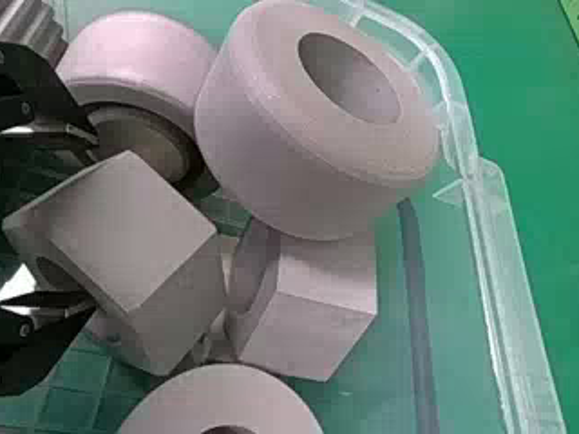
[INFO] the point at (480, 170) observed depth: 0.172 m
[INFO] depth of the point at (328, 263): 0.173 m
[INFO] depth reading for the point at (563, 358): 0.340 m
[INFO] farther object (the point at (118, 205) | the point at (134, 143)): the point at (134, 143)
